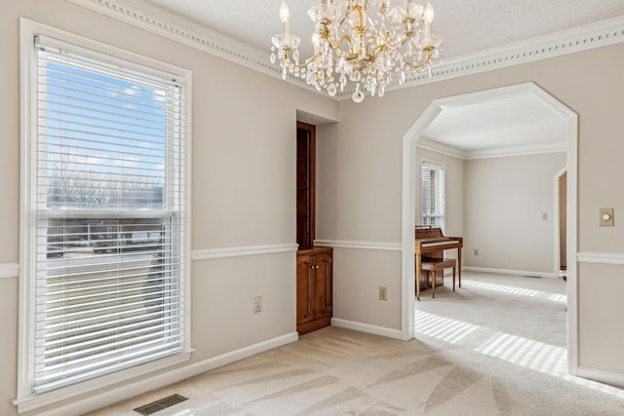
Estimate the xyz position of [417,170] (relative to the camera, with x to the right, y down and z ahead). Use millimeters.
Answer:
(1869, -655, 7301)

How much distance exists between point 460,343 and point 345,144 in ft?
7.40

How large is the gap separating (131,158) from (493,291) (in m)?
5.73

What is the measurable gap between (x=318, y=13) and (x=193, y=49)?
1.59m

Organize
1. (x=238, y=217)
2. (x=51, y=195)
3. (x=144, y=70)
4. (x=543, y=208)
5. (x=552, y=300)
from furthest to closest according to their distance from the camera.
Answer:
(x=543, y=208), (x=552, y=300), (x=238, y=217), (x=144, y=70), (x=51, y=195)

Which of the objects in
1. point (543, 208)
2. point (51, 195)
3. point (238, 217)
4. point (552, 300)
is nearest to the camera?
point (51, 195)

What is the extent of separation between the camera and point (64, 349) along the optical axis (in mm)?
2359

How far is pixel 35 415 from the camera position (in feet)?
7.39

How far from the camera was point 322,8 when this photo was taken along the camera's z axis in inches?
70.3

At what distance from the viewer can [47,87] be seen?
2303 millimetres

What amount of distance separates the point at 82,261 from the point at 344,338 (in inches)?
96.3

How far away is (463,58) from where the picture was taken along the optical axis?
3.54m

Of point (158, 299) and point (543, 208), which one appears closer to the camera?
point (158, 299)

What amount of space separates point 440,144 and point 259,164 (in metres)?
5.22

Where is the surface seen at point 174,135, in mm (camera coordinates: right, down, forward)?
(-975, -510, 2920)

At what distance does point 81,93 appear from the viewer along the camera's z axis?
2426 mm

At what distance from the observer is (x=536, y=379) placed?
302 cm

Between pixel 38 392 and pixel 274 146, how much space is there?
2.44 m

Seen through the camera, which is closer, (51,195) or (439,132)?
(51,195)

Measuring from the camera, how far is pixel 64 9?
7.77 feet

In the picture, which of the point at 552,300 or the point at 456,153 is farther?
the point at 456,153

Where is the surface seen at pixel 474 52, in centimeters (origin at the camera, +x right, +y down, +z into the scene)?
(136, -131, 347)

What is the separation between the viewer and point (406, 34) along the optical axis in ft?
6.05
